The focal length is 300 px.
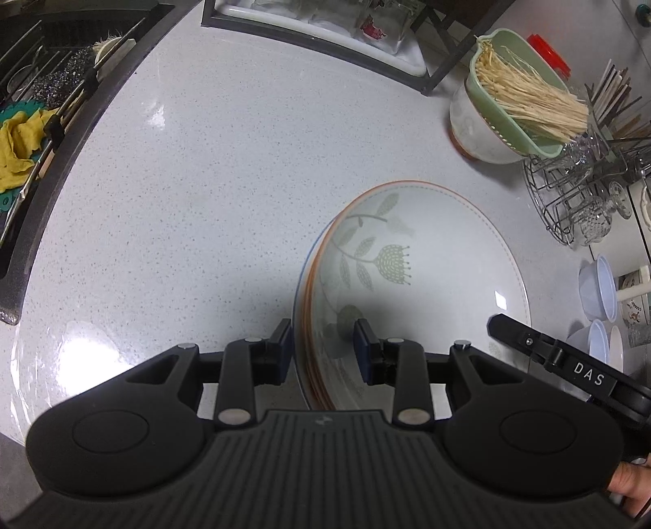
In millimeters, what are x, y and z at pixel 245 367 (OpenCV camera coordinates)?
(-23, 32, 84)

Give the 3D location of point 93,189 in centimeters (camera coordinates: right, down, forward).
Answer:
(-16.0, -4.7, 16.2)

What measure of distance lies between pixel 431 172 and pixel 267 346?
25.2cm

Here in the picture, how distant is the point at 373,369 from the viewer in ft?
0.357

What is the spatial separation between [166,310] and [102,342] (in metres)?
0.047

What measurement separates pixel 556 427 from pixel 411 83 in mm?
384

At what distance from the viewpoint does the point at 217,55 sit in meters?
0.238

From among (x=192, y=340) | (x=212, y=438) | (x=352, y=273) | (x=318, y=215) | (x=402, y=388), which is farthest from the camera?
(x=318, y=215)

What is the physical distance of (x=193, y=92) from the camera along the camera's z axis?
8.49 inches

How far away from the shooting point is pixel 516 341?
18.5cm

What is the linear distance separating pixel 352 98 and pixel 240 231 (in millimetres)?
189

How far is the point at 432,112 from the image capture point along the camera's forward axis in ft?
1.092

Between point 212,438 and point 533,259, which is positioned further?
point 533,259

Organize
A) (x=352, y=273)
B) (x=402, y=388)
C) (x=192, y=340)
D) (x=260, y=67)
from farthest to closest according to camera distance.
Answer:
(x=260, y=67)
(x=352, y=273)
(x=192, y=340)
(x=402, y=388)

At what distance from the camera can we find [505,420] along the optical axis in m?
0.053

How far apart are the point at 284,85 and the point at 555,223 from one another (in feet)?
1.386

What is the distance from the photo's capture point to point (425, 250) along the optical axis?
0.686 feet

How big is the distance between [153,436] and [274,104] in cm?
25.8

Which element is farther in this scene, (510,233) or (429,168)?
(510,233)

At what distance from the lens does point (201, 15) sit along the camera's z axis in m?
0.251

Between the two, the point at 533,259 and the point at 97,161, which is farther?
the point at 533,259

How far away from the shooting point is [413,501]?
0.037 meters

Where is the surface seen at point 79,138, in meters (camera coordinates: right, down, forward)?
(-0.191, -0.092, 0.165)
